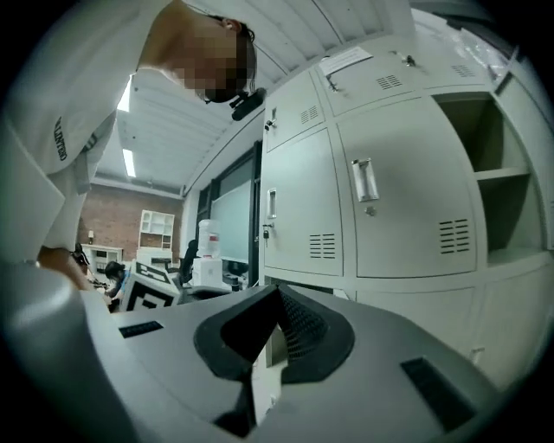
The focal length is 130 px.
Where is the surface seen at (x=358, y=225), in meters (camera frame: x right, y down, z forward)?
(0.175, 0.010, 0.256)

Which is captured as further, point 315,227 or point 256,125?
point 256,125

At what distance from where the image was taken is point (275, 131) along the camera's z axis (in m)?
0.485

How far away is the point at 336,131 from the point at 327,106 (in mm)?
120

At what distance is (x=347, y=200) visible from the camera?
0.911 feet

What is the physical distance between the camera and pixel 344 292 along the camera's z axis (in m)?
0.254

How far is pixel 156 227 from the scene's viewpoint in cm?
308.1

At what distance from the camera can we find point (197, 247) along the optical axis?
2025 mm

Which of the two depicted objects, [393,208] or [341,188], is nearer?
[393,208]

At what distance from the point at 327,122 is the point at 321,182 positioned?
0.200m

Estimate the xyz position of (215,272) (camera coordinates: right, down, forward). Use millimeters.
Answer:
(-749, 628, 1418)

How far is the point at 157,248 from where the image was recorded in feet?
9.913

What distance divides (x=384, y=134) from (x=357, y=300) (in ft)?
1.263

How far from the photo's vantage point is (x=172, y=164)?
252.1cm

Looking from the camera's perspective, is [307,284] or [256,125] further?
[256,125]

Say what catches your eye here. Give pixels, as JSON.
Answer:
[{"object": "shelf", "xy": [500, 173]}]

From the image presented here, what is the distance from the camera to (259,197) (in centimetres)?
163.7

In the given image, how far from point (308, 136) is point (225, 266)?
2510 millimetres
